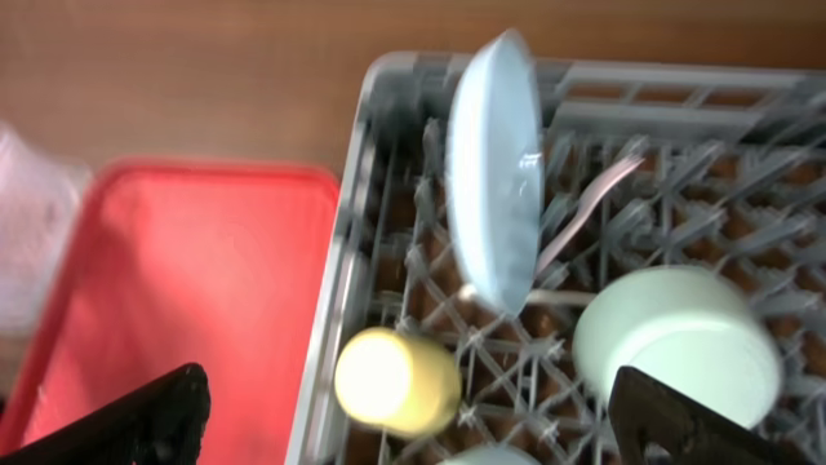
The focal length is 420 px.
the on-screen vertical direction for getting the yellow cup at x=395, y=381 to the white utensil handle at x=587, y=213 is up
Left/right direction to push the white utensil handle at x=587, y=213 to the yellow cup at x=395, y=381: left.
